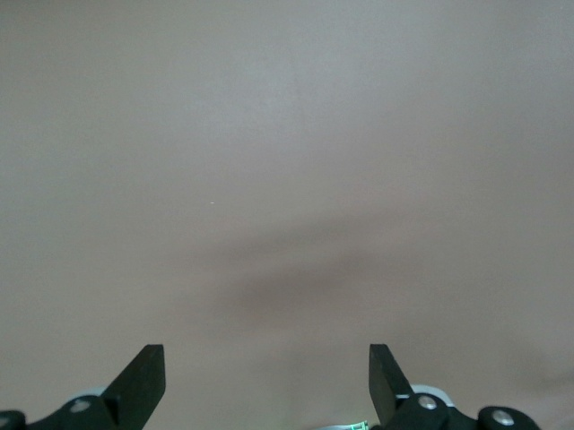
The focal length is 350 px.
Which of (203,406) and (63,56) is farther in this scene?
(203,406)

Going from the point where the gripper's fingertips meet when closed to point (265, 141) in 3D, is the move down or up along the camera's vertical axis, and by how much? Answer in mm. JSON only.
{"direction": "up", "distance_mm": 186}

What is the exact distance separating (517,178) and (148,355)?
62.0 centimetres

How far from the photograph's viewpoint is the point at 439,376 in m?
0.635

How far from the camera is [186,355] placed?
623 millimetres

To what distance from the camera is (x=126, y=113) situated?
1.777 ft

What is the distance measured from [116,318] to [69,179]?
0.250 meters

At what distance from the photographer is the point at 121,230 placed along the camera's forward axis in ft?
1.896

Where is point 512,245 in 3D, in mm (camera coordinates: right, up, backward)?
(380, -46, -589)

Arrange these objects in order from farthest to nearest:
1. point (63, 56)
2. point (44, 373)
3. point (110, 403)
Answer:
point (44, 373) > point (63, 56) > point (110, 403)

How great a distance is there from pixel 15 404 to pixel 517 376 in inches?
36.42

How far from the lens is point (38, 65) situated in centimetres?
52.7

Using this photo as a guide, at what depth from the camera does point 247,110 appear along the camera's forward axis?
0.543 metres

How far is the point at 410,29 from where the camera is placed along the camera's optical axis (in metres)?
0.522

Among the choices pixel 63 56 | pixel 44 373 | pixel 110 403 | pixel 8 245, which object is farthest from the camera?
pixel 44 373

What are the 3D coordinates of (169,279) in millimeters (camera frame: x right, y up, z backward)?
(-207, -105, -595)

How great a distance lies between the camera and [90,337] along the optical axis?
61.4 centimetres

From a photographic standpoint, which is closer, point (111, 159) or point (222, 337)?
point (111, 159)

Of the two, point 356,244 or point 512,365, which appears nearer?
point 356,244

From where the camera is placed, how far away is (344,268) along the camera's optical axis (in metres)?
0.594

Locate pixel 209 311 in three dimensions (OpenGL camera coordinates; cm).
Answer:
(-14.0, -16.2, -60.6)

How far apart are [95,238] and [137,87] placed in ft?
0.847

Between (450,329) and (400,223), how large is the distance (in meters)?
0.219

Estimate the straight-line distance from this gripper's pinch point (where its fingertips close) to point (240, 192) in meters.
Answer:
0.422

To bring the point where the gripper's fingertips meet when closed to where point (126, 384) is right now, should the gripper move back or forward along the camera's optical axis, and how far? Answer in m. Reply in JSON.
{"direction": "back", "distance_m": 0.046}

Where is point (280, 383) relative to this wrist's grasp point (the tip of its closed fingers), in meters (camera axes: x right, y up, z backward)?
(-0.007, -0.241, -0.472)

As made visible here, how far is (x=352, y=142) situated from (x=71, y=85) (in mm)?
447
